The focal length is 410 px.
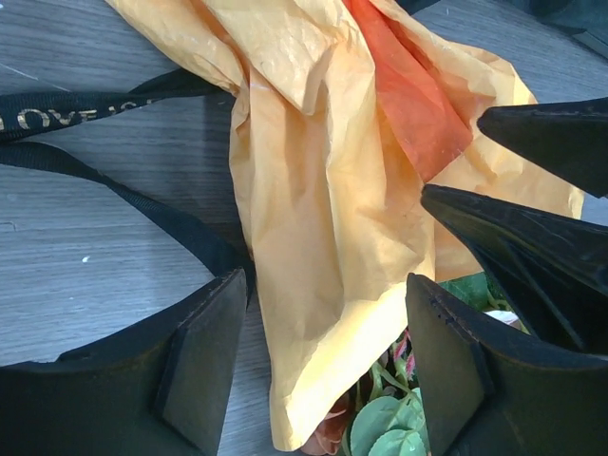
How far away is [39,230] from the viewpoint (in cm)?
17.9

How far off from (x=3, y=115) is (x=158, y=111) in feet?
0.18

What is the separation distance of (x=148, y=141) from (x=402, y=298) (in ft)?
0.44

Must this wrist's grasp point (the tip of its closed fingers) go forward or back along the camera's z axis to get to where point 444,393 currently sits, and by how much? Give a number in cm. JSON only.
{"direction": "back", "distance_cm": 5.0}

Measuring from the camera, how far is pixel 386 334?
0.17 metres

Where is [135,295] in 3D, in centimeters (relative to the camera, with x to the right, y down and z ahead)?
(-8.1, 3.3, 20.3)

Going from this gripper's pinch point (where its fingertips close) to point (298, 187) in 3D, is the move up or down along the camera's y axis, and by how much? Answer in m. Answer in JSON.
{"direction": "up", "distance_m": 0.035}

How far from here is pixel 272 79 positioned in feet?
0.49

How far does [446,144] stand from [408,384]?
4.93 inches

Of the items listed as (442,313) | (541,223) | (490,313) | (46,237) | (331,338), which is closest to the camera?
(442,313)

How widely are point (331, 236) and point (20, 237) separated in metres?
0.13

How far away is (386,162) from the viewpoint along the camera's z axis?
17.2cm

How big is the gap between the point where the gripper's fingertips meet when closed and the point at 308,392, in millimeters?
49

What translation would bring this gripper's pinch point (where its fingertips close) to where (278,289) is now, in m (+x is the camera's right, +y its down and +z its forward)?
(-0.017, 0.005, 0.011)

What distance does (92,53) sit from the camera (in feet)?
0.57

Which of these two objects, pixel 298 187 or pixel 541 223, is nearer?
pixel 541 223

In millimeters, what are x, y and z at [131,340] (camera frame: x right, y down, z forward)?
(-35, 23, 85)

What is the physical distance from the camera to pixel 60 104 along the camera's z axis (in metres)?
0.17

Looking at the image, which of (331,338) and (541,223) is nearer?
(541,223)

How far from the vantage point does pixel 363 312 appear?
160 mm

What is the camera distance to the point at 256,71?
6.19 inches

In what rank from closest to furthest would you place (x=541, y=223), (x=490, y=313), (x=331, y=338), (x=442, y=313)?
(x=442, y=313) → (x=541, y=223) → (x=331, y=338) → (x=490, y=313)

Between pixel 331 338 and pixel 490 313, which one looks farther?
pixel 490 313

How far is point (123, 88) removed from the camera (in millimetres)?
182

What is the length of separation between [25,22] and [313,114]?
0.12m

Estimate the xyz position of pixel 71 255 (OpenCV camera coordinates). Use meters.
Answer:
(-0.102, 0.012, 0.187)

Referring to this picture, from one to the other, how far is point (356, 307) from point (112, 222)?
0.384ft
